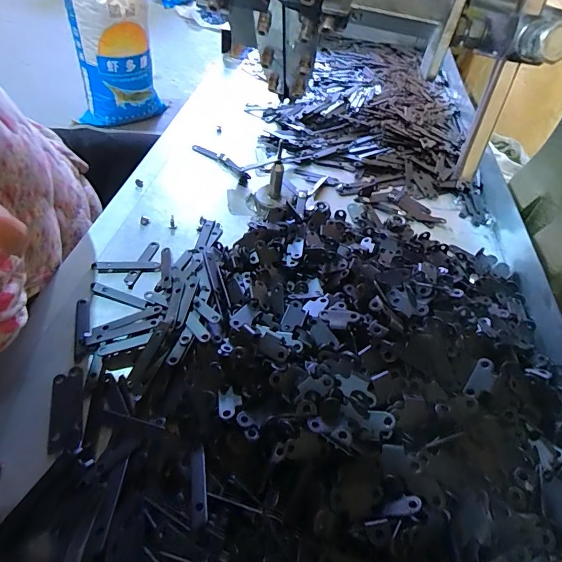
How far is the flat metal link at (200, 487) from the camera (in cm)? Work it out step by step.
Edge pixels: (196, 449), (199, 527)
Real size ≈ 4.2 cm
Apparent size = √((199 − 196)² + (527 − 449)²) = 78 px
Focal length ≈ 390 px
Depth = focal length × real size / apparent size = 390 × 4.2 / 78 = 21.0 cm
